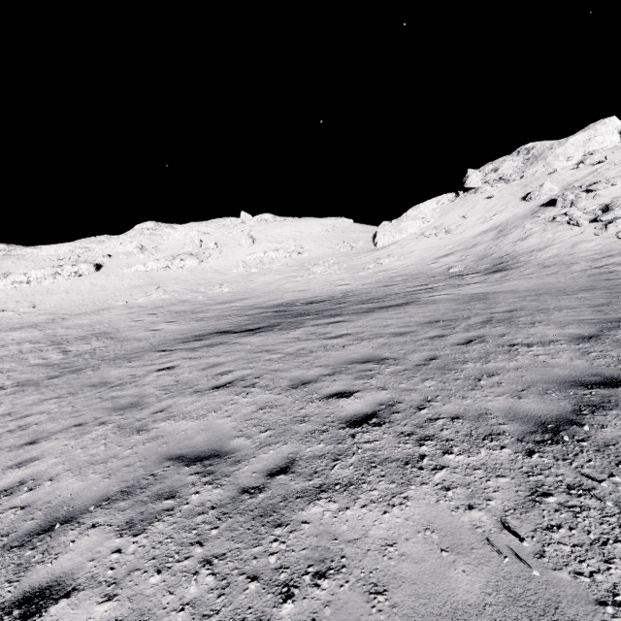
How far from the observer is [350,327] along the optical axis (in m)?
11.6

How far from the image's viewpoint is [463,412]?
4.11m

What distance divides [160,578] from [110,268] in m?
56.7

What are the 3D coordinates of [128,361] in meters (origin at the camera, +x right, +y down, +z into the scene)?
(-7.53, 2.11, 12.85)

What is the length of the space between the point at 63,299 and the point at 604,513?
50.8 meters

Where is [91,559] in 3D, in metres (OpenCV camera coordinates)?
(-2.09, 2.38, 2.97)

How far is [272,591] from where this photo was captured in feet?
7.47

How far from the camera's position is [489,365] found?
561cm

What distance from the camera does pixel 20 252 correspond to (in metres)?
55.2

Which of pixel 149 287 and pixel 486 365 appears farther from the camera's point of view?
pixel 149 287

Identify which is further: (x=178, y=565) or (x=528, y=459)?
(x=528, y=459)

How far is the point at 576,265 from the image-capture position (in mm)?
19703

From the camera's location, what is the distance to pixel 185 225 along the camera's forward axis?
6719 centimetres

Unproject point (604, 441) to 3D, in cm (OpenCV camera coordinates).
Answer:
(294, 131, 311)

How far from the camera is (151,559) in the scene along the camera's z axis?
2805 mm

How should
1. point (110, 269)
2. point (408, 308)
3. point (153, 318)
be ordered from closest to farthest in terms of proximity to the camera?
1. point (408, 308)
2. point (153, 318)
3. point (110, 269)

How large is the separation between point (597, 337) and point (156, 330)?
21985 mm

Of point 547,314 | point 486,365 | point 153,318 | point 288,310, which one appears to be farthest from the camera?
point 153,318

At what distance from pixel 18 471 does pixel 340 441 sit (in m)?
5.71

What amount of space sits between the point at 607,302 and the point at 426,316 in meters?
5.17

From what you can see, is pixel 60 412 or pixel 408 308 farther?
pixel 408 308

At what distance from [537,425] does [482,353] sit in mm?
2932

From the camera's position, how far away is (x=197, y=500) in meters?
3.49
